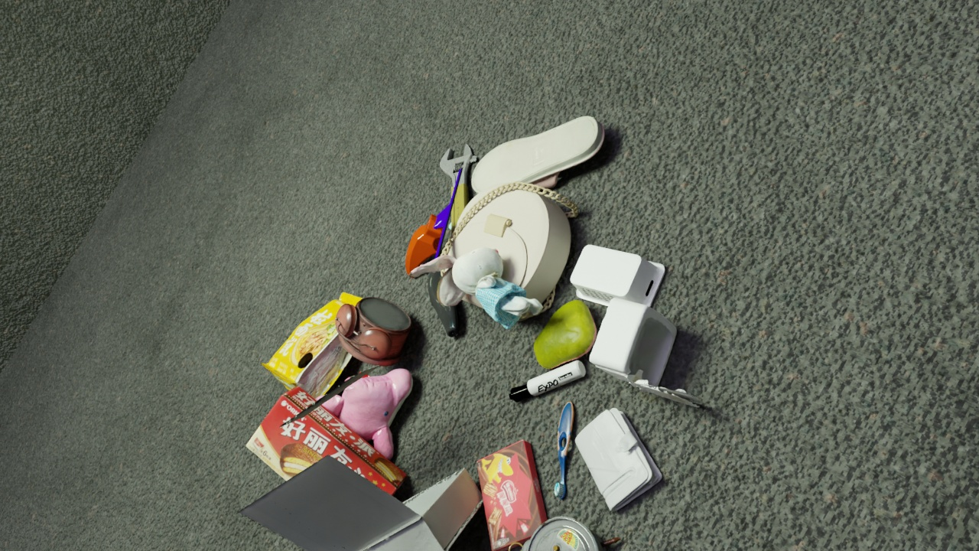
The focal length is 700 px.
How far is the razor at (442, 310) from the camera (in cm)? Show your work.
Opposite edges: (429, 274), (458, 332)
Real span across the line of sight ~ 11.2 cm
Apparent span = sqrt((458 - 429)**2 + (332 - 274)**2) = 65 px
Distance = focal length * real span / apparent span = 700 * 11.2 / 65 = 120.6 cm
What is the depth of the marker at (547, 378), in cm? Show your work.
Opposite edges: (509, 397), (585, 366)
Real span across the line of sight ~ 12.0 cm
Apparent span = sqrt((585 - 509)**2 + (397 - 366)**2) = 82 px
Distance = focal length * real span / apparent span = 700 * 12.0 / 82 = 102.4 cm
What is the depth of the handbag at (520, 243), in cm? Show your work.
Opposite edges: (464, 208), (566, 265)
Real span across the line of sight ~ 19.1 cm
Apparent span = sqrt((566 - 464)**2 + (265 - 208)**2) = 117 px
Distance = focal length * real span / apparent span = 700 * 19.1 / 117 = 114.3 cm
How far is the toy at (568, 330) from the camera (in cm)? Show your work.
Opposite edges: (533, 350), (594, 320)
Real span across the line of sight ~ 10.0 cm
Apparent span = sqrt((594 - 533)**2 + (350 - 320)**2) = 68 px
Distance = focal length * real span / apparent span = 700 * 10.0 / 68 = 102.9 cm
